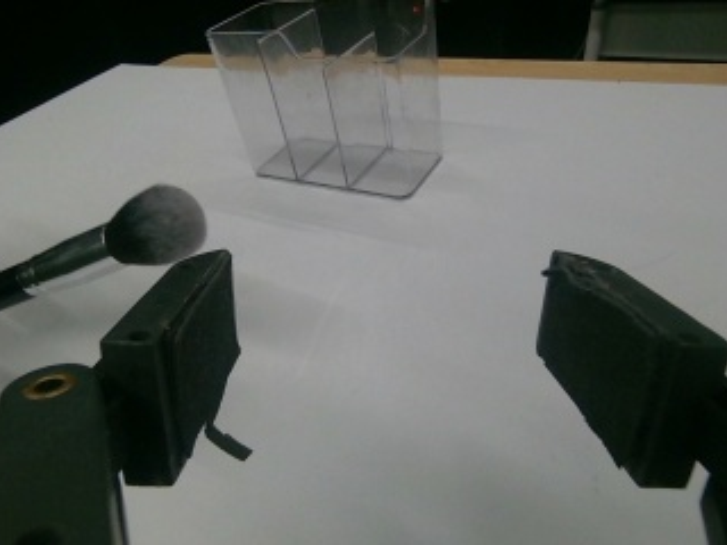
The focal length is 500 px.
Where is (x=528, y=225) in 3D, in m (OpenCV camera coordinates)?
(0.089, -0.025, 0.269)

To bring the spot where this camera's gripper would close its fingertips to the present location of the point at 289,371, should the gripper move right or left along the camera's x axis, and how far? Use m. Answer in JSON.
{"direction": "left", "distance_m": 0.039}

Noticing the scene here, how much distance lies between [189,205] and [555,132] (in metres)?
0.256

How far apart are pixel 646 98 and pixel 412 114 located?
0.635ft

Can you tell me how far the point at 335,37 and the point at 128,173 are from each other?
20.5cm

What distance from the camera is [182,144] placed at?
42.5 centimetres

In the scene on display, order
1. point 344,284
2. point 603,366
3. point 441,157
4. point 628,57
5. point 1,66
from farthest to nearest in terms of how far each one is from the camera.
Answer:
point 628,57, point 1,66, point 441,157, point 344,284, point 603,366

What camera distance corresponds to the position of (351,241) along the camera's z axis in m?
0.283

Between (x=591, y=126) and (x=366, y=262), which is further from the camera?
(x=591, y=126)

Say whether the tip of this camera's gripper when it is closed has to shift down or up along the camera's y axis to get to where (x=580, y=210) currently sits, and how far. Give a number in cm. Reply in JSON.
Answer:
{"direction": "up", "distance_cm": 4.1}

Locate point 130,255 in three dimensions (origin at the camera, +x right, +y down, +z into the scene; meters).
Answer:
(-0.088, -0.006, 0.184)

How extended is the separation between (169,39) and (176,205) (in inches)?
40.26

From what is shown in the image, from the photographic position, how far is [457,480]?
6.81 inches

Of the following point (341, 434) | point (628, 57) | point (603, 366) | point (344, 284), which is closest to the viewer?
point (603, 366)

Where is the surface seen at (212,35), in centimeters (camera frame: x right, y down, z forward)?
(-9.0, -14.2, 29.1)

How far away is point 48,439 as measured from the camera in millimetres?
55

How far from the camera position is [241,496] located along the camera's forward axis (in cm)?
18.0

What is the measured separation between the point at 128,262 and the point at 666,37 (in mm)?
1638

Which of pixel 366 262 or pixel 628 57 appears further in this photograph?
pixel 628 57

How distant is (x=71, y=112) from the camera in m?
0.535

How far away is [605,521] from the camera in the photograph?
15.6cm

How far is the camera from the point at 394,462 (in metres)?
0.181

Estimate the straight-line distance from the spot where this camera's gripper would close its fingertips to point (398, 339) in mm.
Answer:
115

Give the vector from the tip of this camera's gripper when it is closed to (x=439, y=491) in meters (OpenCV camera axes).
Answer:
(0.021, 0.069, 0.058)

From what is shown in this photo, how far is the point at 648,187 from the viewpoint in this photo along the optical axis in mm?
278

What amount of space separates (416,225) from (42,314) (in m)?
0.221

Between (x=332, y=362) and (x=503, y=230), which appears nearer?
(x=332, y=362)
